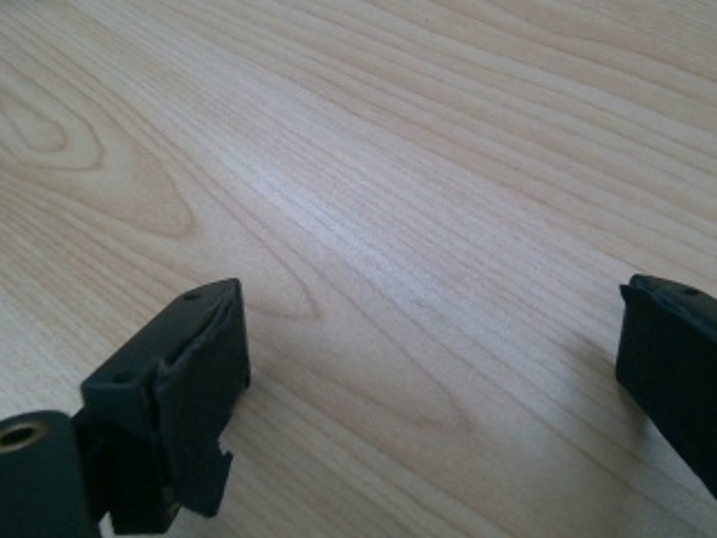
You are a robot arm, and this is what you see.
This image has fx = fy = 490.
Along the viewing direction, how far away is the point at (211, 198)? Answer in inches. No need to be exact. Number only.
6
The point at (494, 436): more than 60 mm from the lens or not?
Yep
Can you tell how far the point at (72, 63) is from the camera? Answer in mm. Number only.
170
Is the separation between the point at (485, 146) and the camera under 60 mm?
Nope
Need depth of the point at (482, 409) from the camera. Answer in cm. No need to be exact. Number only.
11
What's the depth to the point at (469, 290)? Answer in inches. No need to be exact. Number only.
5
